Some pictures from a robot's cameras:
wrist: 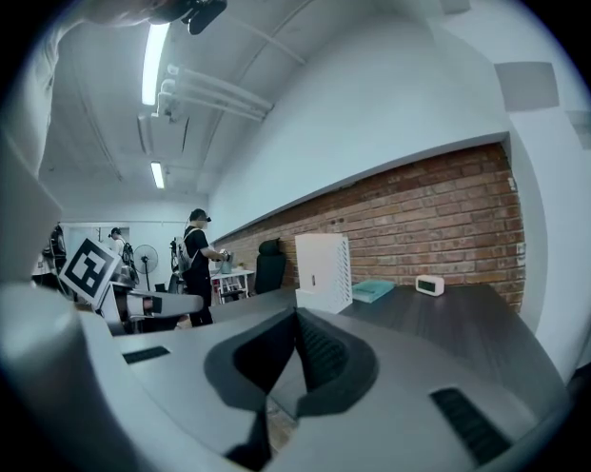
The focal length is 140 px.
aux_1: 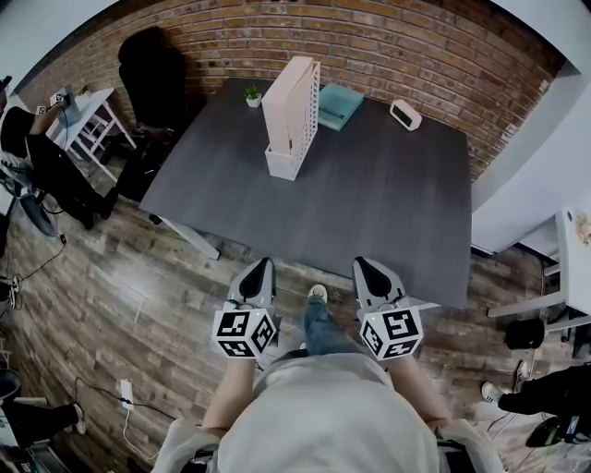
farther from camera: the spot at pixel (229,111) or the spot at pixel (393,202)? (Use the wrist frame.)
the spot at pixel (229,111)

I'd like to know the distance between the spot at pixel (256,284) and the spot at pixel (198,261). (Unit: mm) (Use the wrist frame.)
roughly 863 mm

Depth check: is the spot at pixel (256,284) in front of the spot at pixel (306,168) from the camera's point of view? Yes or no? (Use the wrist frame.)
no

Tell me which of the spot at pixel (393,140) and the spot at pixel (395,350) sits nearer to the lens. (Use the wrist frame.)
the spot at pixel (395,350)

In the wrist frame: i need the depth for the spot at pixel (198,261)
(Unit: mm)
roughly 1668 mm

